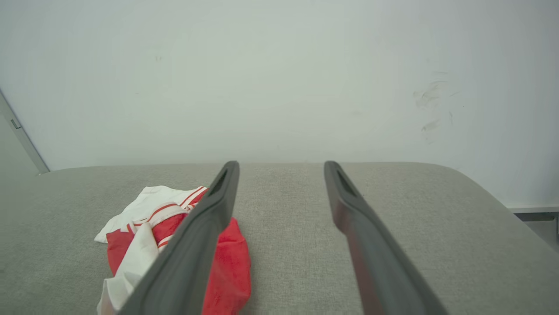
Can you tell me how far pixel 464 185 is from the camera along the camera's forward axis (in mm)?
397

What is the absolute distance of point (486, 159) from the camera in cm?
63.0

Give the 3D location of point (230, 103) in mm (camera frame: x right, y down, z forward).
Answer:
(-140, -153, 630)

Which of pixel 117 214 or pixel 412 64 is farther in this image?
pixel 412 64

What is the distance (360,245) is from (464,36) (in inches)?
27.21

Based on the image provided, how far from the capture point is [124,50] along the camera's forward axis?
591mm

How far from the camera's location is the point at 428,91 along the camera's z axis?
56.4 centimetres

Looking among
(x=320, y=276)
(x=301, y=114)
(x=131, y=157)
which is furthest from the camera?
(x=131, y=157)

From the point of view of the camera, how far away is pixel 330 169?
9.9cm

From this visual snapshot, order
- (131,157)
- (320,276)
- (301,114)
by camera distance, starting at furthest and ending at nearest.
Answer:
(131,157), (301,114), (320,276)

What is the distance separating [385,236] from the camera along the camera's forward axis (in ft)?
0.222

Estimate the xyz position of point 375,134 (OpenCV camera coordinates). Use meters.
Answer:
(0.291, -0.060, 0.631)

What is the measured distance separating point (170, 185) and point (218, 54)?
368mm

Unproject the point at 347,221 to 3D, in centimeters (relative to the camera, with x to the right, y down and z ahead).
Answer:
(2.6, 2.5, 8.0)

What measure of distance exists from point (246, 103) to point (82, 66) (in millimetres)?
515

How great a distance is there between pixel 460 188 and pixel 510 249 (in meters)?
0.144

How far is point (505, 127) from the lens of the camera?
58.2 centimetres

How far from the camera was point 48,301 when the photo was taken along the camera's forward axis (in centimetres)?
23.1

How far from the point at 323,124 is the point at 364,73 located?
17.2cm

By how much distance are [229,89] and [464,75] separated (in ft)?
2.079

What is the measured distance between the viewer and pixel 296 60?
564 mm

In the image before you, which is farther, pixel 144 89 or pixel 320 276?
pixel 144 89

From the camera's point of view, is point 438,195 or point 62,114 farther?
point 62,114
